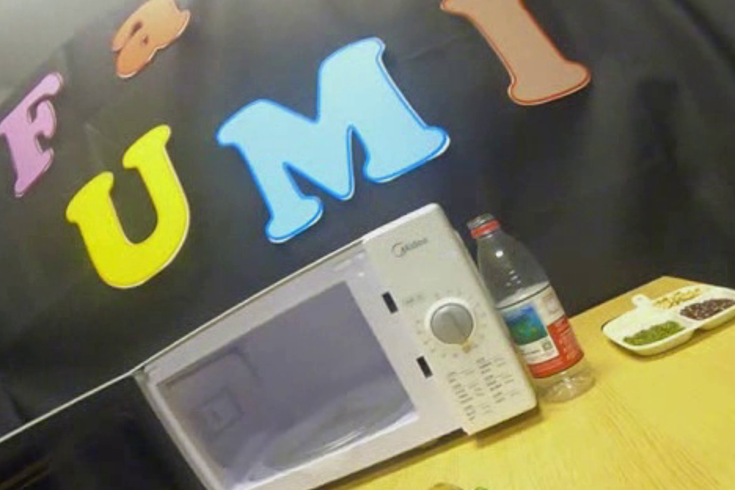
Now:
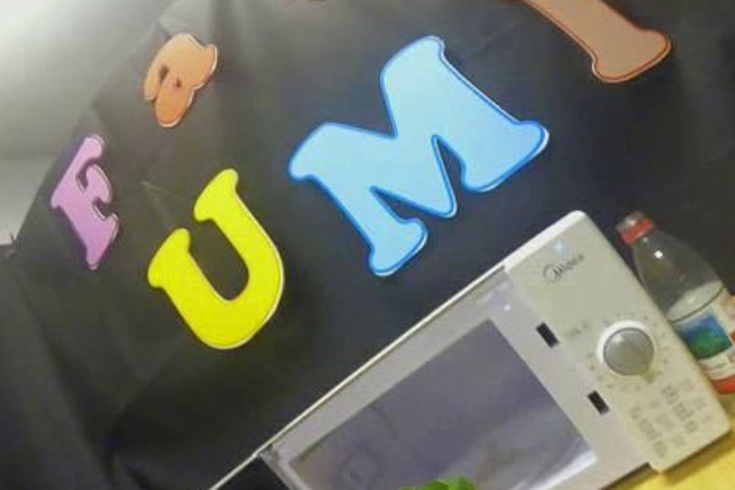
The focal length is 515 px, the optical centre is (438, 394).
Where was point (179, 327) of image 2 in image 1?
[84, 262]
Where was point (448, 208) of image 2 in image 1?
[346, 191]
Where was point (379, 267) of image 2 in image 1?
[273, 235]
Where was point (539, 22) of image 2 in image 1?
[476, 41]
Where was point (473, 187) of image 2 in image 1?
[372, 177]
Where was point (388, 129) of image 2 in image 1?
[312, 114]
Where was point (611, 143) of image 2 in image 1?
[505, 158]
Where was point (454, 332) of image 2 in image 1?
[313, 289]
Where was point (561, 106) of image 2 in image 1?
[471, 118]
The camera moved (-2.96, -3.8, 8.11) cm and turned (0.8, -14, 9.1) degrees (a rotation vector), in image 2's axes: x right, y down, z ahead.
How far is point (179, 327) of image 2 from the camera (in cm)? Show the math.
Same point in image 1: (84, 262)
Lens distortion: too large to triangulate
Depth by eye: about 93.2 cm
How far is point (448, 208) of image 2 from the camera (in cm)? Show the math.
Same point in image 1: (346, 191)
Lens distortion: too large to triangulate
Depth by eye: about 69.8 cm
